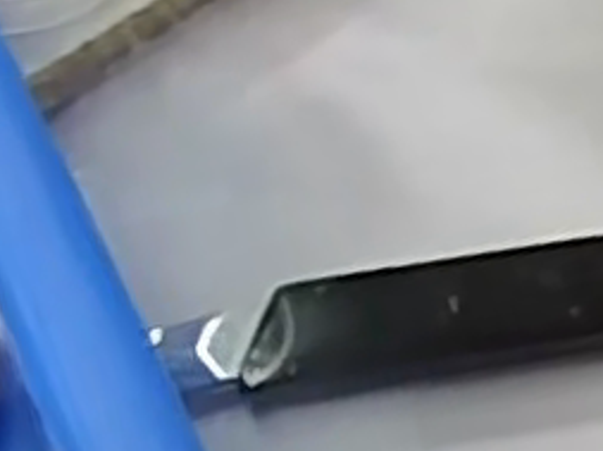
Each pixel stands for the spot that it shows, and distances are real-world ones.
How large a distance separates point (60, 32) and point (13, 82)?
0.235 ft

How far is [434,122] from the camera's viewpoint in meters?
0.24

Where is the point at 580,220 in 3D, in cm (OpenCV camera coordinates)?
(3.9, -0.1, 22.0)

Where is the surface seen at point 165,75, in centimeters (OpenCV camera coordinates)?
(-2.1, -2.3, 24.6)

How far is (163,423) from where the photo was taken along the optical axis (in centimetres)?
15.0

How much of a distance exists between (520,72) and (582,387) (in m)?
0.05

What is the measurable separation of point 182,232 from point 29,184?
6.6 centimetres

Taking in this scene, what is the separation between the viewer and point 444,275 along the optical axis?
0.22 m

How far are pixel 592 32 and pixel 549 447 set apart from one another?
71mm

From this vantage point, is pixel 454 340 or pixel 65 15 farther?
pixel 65 15

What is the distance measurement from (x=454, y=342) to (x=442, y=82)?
0.05 m

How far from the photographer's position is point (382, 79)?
0.798 feet

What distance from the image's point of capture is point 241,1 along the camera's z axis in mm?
252

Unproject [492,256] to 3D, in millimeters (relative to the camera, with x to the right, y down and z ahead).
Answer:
(27, 4, 218)

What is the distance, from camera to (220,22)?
0.823ft

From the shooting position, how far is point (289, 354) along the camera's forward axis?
0.21 metres

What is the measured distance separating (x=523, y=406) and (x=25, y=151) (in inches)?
3.28

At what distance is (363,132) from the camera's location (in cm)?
23.8

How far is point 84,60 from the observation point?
0.24 metres
